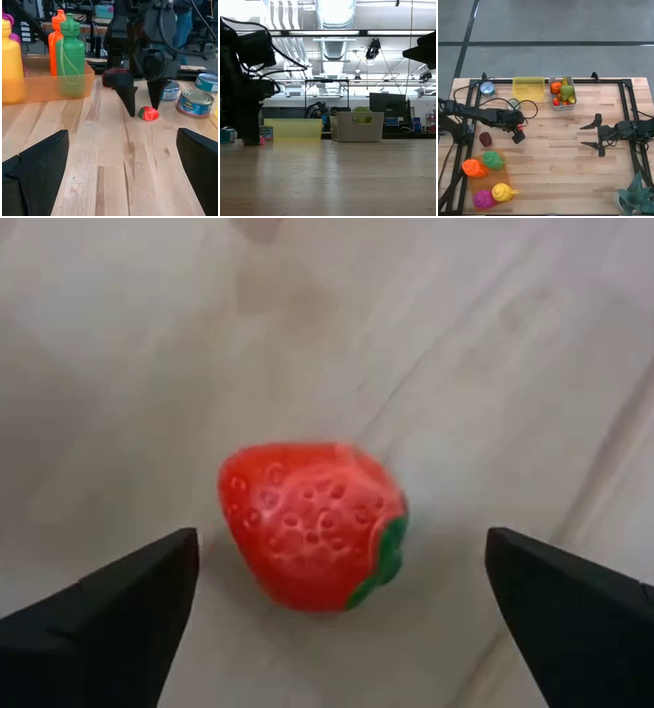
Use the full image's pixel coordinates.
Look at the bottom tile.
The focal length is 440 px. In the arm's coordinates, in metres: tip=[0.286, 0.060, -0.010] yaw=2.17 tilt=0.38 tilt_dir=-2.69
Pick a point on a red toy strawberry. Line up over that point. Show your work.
Red toy strawberry: pixel (312, 530)
Spot straight below the gripper: (345, 543)
Error right in the picture ~ -0.009 m
Error up in the picture ~ 0.005 m
Picture right, in the arm's axes = (cos(yaw), sin(yaw)) = (cos(2.17), sin(2.17)) = (-0.564, 0.826)
Picture up, in the arm's axes = (-sin(yaw), cos(yaw)) = (-0.826, -0.564)
Move = error right * picture right + error up * picture up = -0.009 * (-0.564, 0.826) + 0.005 * (-0.826, -0.564) = (0.001, -0.010) m
Target = tip + move = (0.286, 0.060) + (0.001, -0.010) = (0.287, 0.050) m
Distance to move = sqrt(0.001**2 + (-0.010)**2) = 0.010 m
Already lined up (within 0.02 m)? 0.010 < 0.02, so yes
